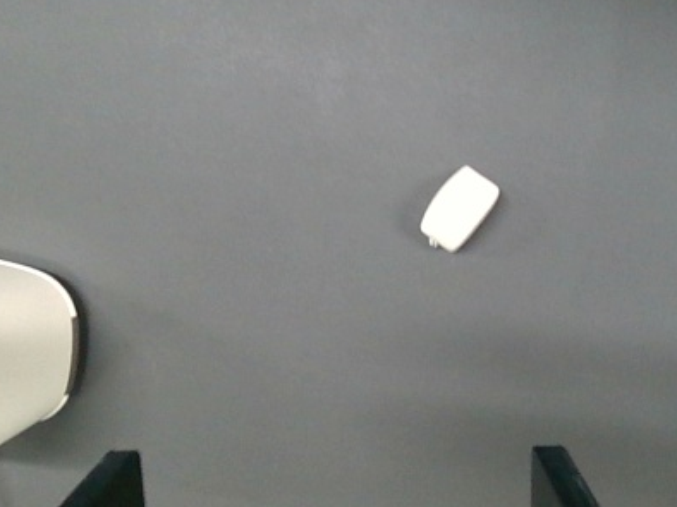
### Could you estimate how far the surface at (428, 320) is from the camera? Give it in cm. Round it.
54 centimetres.

### Is it the surface at (35, 445) or the surface at (0, 310) that's closer to the camera?
The surface at (0, 310).

### depth from camera for the surface at (564, 234)
Give it in cm. Round it.
51 centimetres.

### Estimate the distance that separates the surface at (428, 320) and the surface at (0, 310). Give it in cm. Round it.
32 centimetres.

### How far is the surface at (629, 396) located from the surface at (35, 445)? Give it in cm. Round it.
52 centimetres.

### i need the depth for the surface at (318, 330)
Give it in cm. Round it.
56 centimetres.

### How far does the surface at (629, 396) lie from the point of view of this shot? Give it in cm. Round it.
52 centimetres.

### At what distance from the camera does the surface at (207, 219) appear? Give it in cm. Round it.
56 centimetres.

